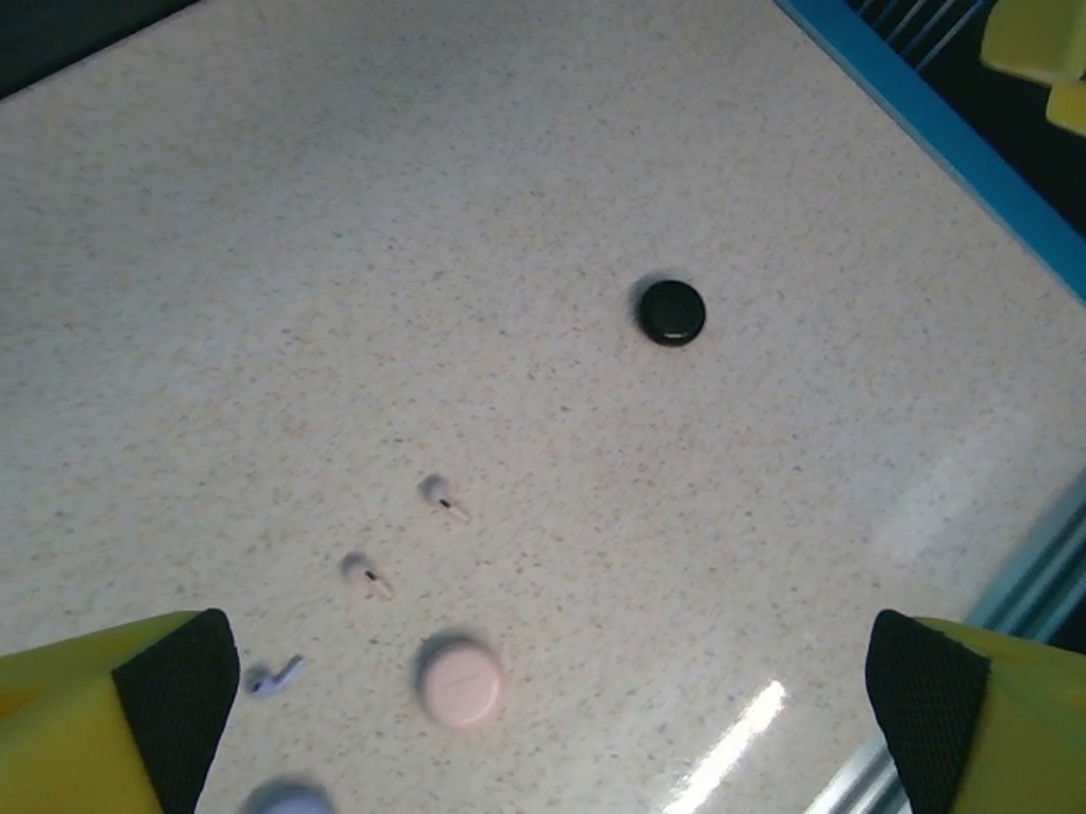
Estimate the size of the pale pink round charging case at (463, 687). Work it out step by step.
Actual span ≈ 5.0 cm
Opposite edges: (463, 641), (463, 730)
Span in the image = 730 - 641 = 89 px
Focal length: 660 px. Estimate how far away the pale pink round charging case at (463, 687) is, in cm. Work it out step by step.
Depth = focal length * actual span / span in the image = 660 * 5.0 / 89 = 37.1 cm
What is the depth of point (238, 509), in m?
0.404
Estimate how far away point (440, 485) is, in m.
0.421
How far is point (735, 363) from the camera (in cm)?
47.6
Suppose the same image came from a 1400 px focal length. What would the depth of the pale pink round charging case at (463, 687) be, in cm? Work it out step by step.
Depth = focal length * actual span / span in the image = 1400 * 5.0 / 89 = 78.7 cm
